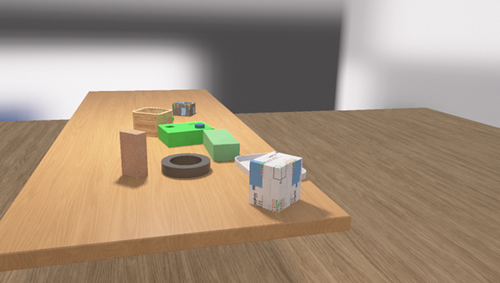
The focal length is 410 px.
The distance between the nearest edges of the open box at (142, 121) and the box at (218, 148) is 15.4 cm.
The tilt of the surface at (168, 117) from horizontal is 90°.
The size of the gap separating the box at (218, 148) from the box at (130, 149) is 17.6 cm.
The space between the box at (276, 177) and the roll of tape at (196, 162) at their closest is 17.3 cm.
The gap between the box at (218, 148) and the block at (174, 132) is 1.0 cm.
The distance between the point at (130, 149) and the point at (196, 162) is 16.9 cm.
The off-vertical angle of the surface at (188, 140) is 0°.
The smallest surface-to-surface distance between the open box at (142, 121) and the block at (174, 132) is 1.2 cm.
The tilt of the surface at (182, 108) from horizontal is 90°.
